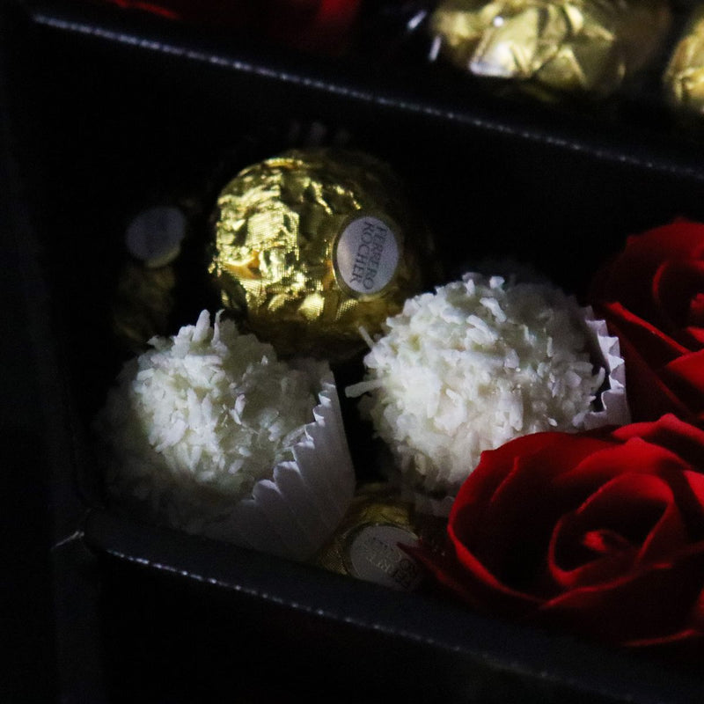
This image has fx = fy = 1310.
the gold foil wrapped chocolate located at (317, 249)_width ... 3.0 cm
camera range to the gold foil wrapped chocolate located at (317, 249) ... 17.7 cm
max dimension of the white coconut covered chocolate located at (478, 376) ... 3.0 cm
